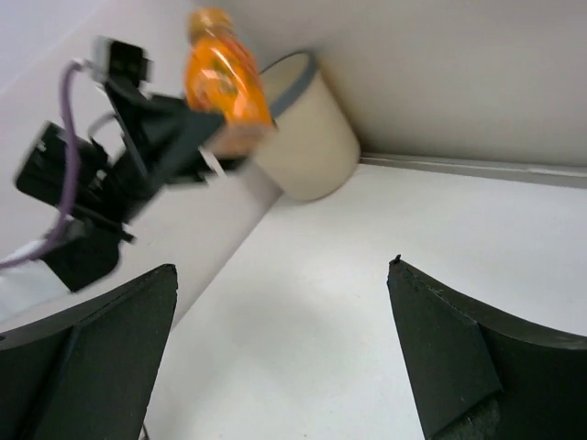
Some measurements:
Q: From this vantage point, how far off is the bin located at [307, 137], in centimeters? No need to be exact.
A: ~71 cm
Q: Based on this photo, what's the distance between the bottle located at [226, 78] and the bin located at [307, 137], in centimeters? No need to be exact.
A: ~43 cm
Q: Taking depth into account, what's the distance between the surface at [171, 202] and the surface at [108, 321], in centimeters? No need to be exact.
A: ~75 cm
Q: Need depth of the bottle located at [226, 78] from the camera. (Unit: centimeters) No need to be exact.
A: ~29 cm
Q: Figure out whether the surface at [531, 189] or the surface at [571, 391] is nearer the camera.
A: the surface at [571, 391]
